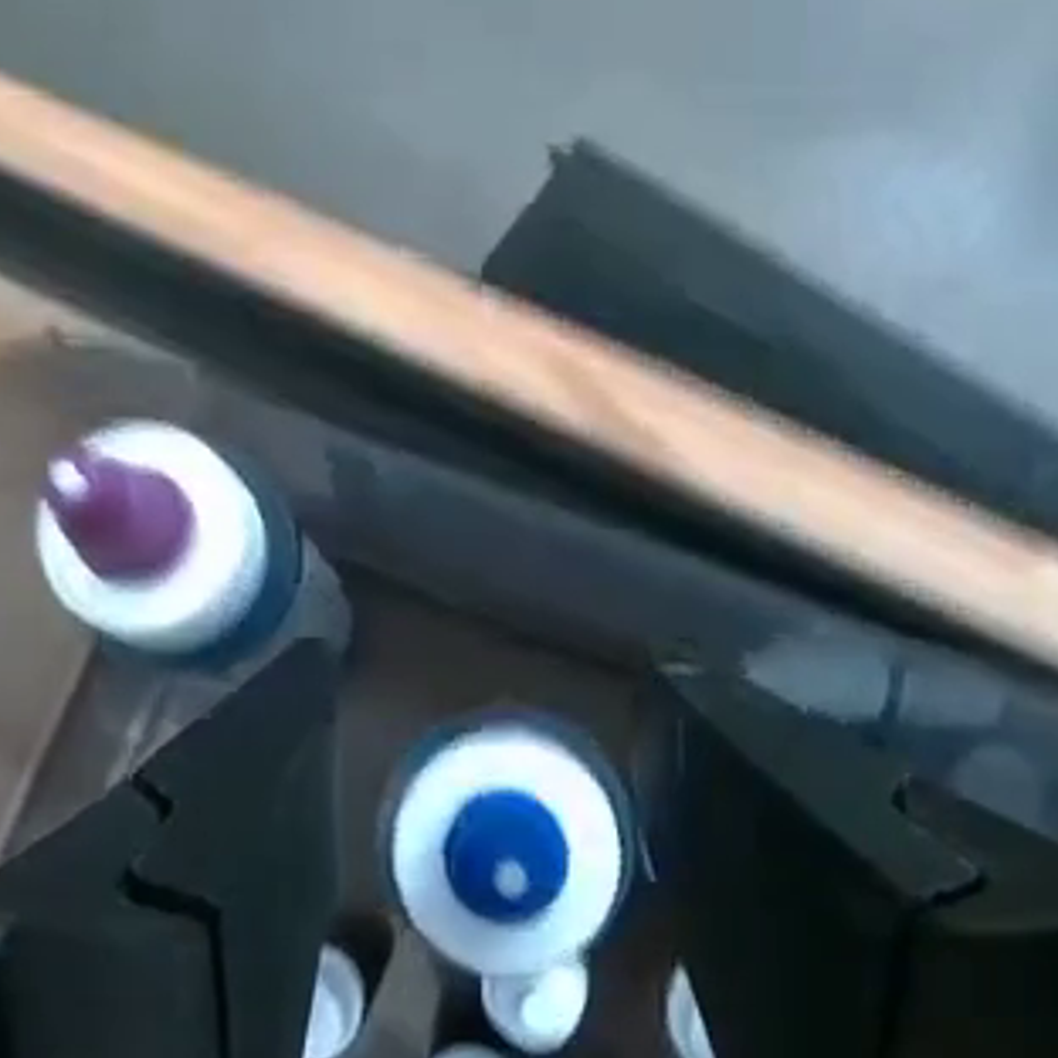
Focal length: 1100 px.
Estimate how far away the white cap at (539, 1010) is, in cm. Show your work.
Real size ≈ 1.6 cm
Endpoints: (489, 1020), (586, 1002)
Size in pixels = √((586 − 489)² + (1020 − 1002)²) = 99 px
Distance = focal length × real size ÷ size in pixels = 1100 × 1.6 ÷ 99 = 17.8 cm
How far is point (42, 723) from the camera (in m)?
0.235
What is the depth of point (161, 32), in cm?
125.1
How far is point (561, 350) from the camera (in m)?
0.242
